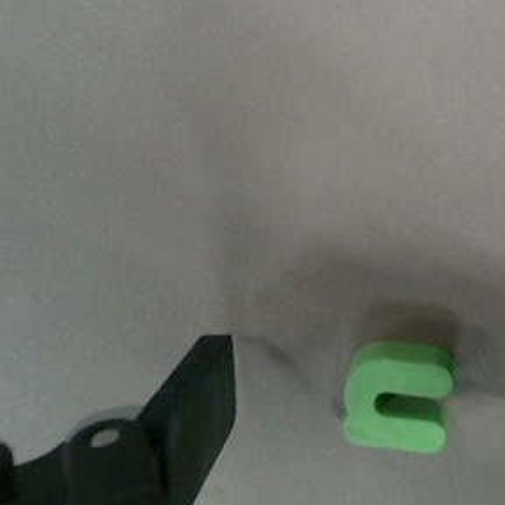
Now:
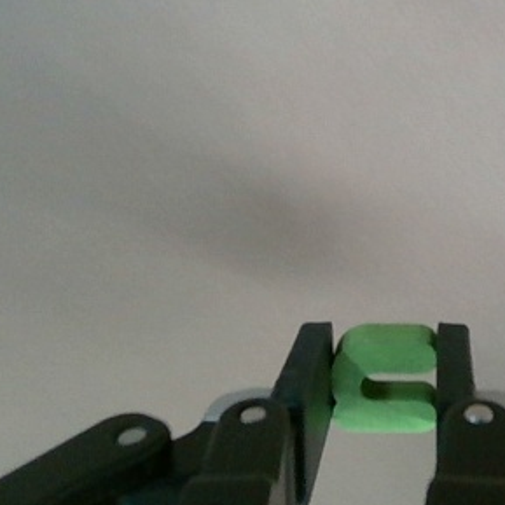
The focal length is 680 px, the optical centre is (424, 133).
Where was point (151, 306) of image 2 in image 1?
out of view
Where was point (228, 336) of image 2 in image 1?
out of view
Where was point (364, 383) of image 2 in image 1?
moved
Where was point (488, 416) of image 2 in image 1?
on the gripper
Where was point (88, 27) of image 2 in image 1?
out of view
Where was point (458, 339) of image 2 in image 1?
on the gripper
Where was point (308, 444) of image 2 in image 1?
on the gripper
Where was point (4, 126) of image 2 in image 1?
out of view
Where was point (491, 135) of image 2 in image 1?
out of view
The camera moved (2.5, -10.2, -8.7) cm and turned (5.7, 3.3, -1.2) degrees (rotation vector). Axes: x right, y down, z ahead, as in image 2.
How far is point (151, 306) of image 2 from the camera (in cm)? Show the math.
Match in image 1: out of view, so can't triangulate
Estimated depth ≈ 22.4 cm
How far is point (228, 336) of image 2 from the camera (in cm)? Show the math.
Match in image 1: out of view, so can't triangulate
Estimated depth ≈ 22.5 cm
